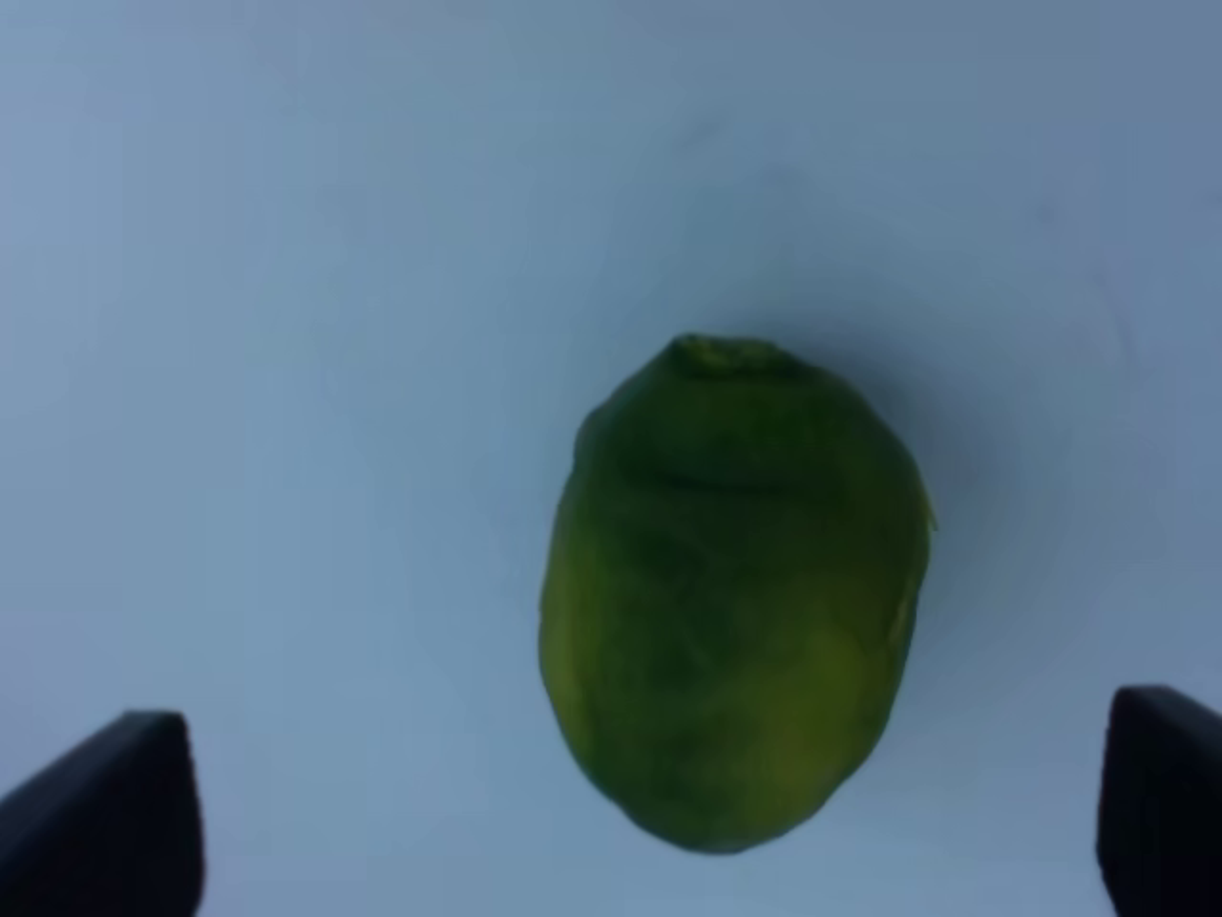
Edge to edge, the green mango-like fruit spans 5.6 cm.
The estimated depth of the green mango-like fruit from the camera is 16.5 cm.
